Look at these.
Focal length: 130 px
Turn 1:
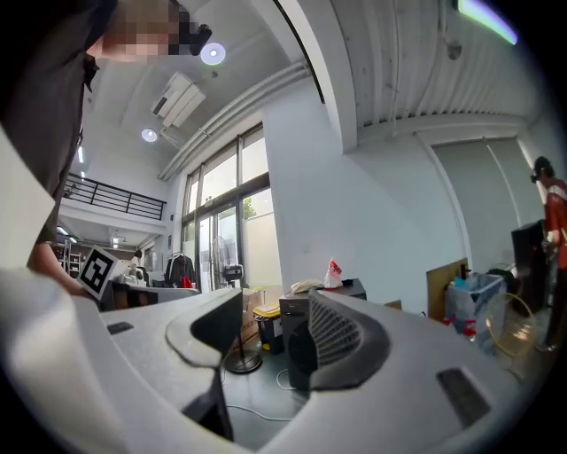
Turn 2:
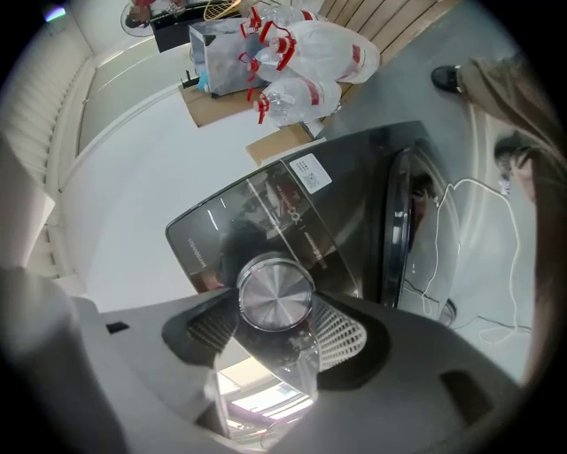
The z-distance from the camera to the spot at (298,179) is 0.13 metres.
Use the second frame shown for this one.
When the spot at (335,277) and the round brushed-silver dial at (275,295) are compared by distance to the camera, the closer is the round brushed-silver dial at (275,295).
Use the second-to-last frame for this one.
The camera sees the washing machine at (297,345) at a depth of 0.78 metres.
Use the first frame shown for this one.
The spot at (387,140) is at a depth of 1.33 metres.
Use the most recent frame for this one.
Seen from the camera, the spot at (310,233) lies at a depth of 0.13 metres.
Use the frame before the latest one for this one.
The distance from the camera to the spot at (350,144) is 1.44 metres.
